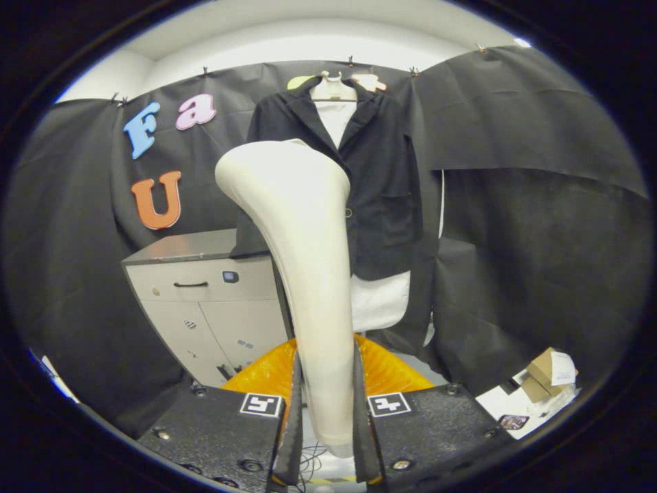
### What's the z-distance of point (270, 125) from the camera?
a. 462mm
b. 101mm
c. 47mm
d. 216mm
a. 462mm

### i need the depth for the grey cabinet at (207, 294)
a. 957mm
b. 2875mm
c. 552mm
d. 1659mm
c. 552mm

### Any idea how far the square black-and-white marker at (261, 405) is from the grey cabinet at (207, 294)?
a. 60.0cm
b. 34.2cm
a. 60.0cm

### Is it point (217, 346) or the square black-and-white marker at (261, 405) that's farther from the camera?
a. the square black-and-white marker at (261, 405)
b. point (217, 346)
b. point (217, 346)

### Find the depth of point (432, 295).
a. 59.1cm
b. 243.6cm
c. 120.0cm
c. 120.0cm

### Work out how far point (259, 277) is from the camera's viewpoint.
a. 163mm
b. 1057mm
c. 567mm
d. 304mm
c. 567mm

